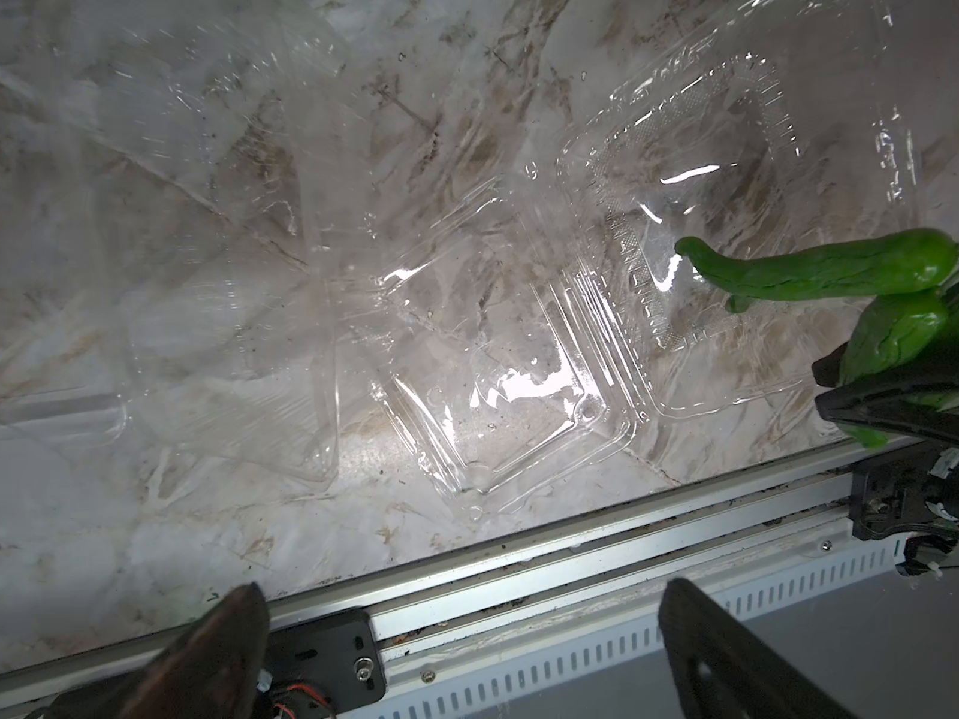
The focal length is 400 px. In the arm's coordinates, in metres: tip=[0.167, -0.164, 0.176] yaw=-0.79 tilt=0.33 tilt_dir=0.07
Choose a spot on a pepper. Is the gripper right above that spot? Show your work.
Pepper: pixel (901, 320)
Going straight down, the gripper lands at: (407, 397)
Offset right in the image ≈ 0.173 m
Offset up in the image ≈ 0.055 m
Image right, in the arm's axes = (cos(yaw), sin(yaw)) = (cos(-0.79), sin(-0.79)) = (0.704, -0.710)
Image up, in the arm's axes = (-sin(yaw), cos(yaw)) = (0.710, 0.704)
Move = offset right × image right + offset up × image up = 0.173 × (0.704, -0.710) + 0.055 × (0.710, 0.704) = (0.161, -0.084) m
Target = tip + move = (0.167, -0.164) + (0.161, -0.084) = (0.328, -0.248) m
Length of the move = √(0.161² + (-0.084)²) = 0.182 m
Lined up (within 0.02 m)? 0.182 ≥ 0.02, so no
